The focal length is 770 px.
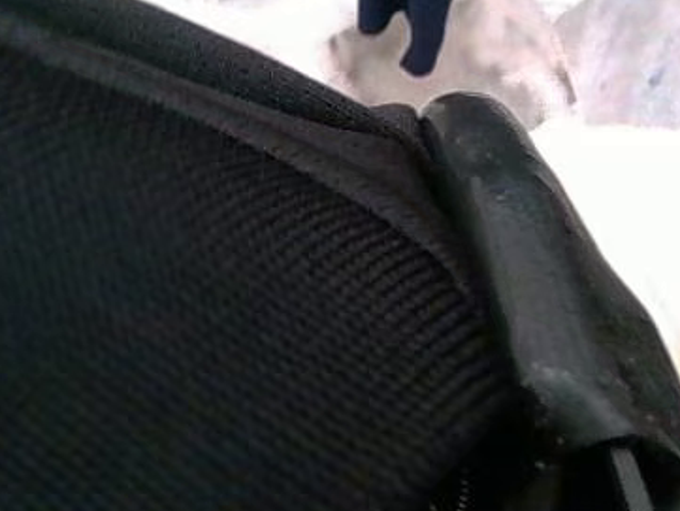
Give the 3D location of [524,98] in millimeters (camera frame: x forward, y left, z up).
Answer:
(989, -244, 208)

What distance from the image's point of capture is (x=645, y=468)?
0.260 ft

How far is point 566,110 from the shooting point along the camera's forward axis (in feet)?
3.20

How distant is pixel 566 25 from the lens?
105.1 centimetres

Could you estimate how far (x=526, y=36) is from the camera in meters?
1.05

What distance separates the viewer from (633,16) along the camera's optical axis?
1.05 meters

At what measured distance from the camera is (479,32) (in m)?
1.06

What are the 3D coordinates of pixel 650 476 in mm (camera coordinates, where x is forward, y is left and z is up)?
(79, -32, -23)

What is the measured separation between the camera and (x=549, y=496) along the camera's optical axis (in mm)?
80

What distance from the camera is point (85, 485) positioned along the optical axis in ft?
0.26

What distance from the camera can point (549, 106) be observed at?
3.216 feet

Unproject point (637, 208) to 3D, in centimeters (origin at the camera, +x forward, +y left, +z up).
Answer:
(88.9, -35.4, 5.7)
